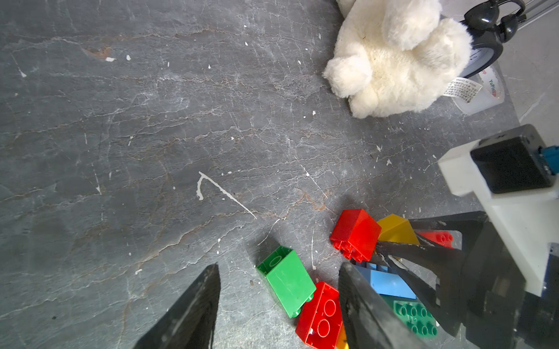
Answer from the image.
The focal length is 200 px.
in-plane offset from the gripper axis to the green brick - 0.7 cm right, 6.8 cm down
remaining stroke from the fingertips to the green brick - 4.4 cm
